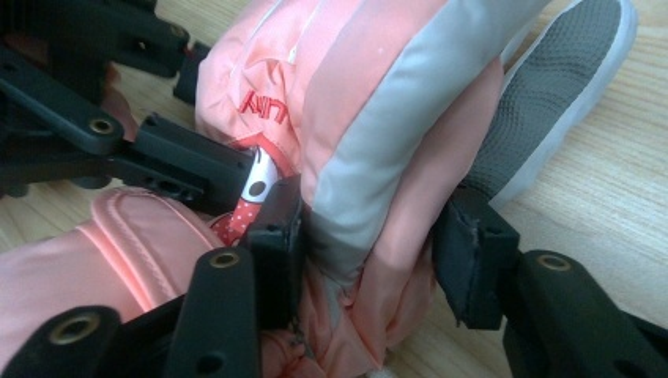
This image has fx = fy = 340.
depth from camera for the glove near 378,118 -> That's 6.3 cm.
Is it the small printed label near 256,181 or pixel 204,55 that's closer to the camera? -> The small printed label near 256,181, I think.
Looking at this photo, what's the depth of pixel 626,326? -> Maybe 5.1 cm.
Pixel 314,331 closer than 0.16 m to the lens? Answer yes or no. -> yes
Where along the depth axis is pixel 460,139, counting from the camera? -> It's 7.2 cm away.
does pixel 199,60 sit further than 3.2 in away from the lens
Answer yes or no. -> yes
